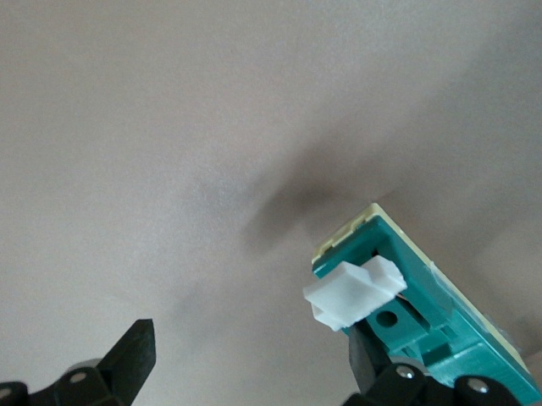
Compute the depth of the surface at (33, 52) in camera coordinates.
a) 49.0 centimeters
b) 18.2 centimeters
c) 29.8 centimeters
d) 11.1 centimeters
Answer: b
Check whether the distance from the camera to the surface at (489, 154) exceeds 20 centimeters.
a) Yes
b) No
Answer: b
Could you check which is nearer to the camera, the surface at (94, 310) or the surface at (212, 35)?
a) the surface at (212, 35)
b) the surface at (94, 310)
Answer: a
I wonder if the surface at (406, 43) is further away from the camera than the surface at (326, 368).
a) Yes
b) No
Answer: b
Less than 7.6 centimeters from the camera: is that where the surface at (140, 74) is?
a) No
b) Yes
Answer: a
